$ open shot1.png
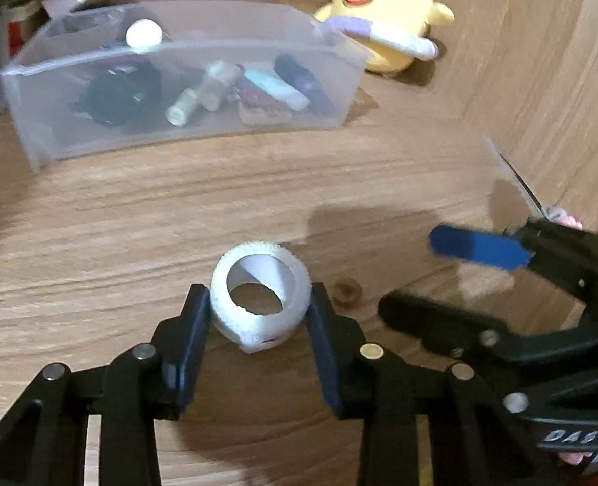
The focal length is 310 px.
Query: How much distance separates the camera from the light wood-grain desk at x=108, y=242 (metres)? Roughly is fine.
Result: 0.14
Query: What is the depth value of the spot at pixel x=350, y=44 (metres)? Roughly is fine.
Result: 0.22
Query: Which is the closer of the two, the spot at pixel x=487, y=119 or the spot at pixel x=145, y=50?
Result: spot at pixel x=145, y=50
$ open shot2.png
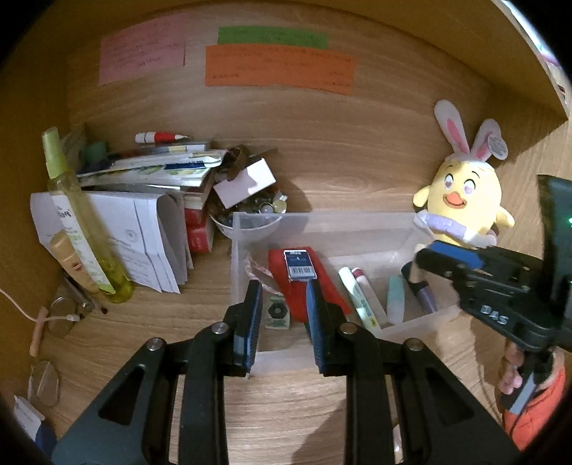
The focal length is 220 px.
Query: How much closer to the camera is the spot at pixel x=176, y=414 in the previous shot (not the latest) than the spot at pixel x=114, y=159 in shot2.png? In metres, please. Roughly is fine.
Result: 0.14
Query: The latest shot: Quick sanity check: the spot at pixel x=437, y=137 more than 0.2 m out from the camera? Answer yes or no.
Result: Yes.
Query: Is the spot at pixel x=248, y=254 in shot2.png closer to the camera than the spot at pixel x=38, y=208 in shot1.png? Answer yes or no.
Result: No.
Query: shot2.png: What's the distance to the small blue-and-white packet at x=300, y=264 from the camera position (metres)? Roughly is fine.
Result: 0.23
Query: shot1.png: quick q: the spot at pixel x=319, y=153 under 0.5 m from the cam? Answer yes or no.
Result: Yes.
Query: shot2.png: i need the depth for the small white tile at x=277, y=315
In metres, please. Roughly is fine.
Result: 0.22
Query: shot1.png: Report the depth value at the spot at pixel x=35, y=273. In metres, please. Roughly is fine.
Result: 0.12
